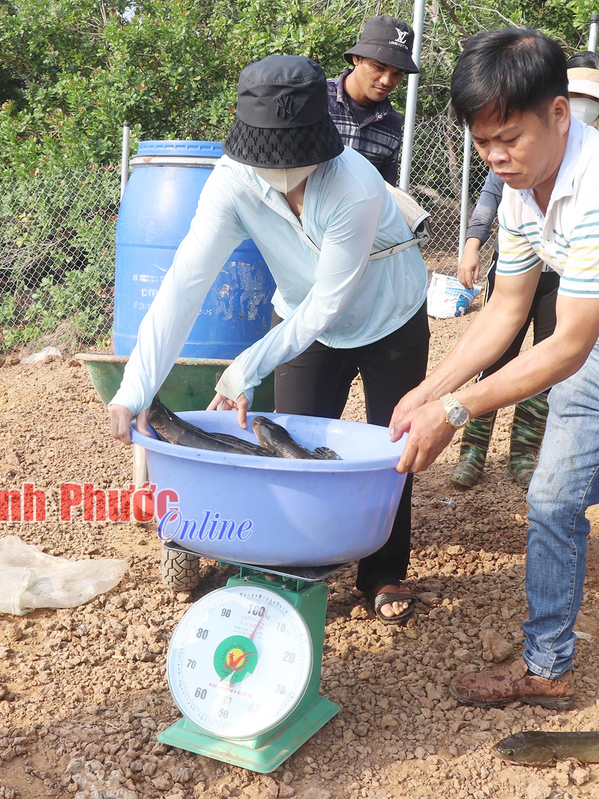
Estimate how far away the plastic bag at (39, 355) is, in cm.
747.7
